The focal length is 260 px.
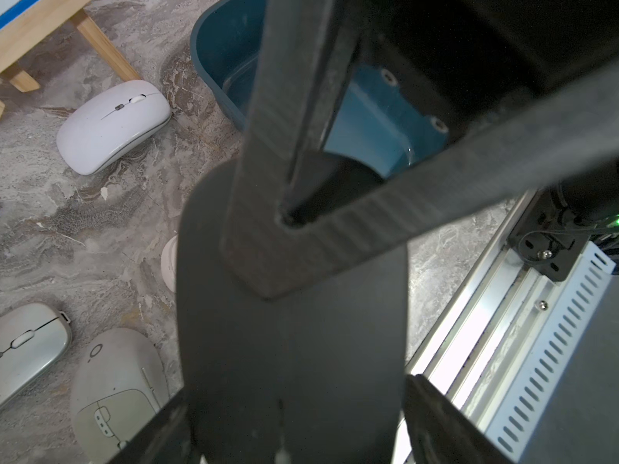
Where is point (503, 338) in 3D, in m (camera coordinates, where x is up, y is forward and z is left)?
(-0.104, 0.270, -0.201)

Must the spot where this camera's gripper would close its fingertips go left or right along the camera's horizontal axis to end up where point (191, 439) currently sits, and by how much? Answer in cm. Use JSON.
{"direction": "left", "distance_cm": 3.4}

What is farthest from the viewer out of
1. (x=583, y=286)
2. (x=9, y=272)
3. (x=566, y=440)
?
(x=583, y=286)

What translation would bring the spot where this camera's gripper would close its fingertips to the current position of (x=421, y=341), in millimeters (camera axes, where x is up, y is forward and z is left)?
(-51, 166, -114)

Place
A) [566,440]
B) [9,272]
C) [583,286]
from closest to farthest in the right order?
[9,272] < [566,440] < [583,286]

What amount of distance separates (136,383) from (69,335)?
7.9cm

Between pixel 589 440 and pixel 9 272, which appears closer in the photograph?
pixel 9 272

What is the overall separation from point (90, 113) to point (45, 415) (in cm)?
25.1

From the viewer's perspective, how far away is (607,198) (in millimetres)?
253

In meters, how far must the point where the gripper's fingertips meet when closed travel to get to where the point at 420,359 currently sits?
0.21

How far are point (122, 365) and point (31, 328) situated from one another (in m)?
0.09

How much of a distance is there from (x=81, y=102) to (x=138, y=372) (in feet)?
0.85

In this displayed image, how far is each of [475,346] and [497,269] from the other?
82 millimetres

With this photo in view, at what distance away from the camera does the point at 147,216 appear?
0.837ft

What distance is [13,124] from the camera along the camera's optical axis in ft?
0.85

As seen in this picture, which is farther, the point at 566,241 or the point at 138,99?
the point at 566,241

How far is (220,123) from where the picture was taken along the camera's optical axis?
0.28 metres

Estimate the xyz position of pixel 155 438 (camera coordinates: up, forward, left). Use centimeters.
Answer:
(-4.7, 6.3, 3.8)

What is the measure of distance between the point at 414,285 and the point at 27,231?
1.241 ft

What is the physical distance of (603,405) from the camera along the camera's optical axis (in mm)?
267

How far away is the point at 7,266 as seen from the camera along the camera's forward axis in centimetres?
23.4

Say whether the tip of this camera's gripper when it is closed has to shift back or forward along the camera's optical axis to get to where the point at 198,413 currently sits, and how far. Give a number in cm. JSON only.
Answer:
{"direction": "back", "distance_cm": 2.8}

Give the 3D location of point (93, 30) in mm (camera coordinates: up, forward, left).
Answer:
(165, 228, 189)

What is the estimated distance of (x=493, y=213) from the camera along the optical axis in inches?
11.77

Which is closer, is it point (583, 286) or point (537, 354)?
point (537, 354)

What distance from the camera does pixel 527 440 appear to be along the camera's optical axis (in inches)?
9.92

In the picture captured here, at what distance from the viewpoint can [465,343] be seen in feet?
0.87
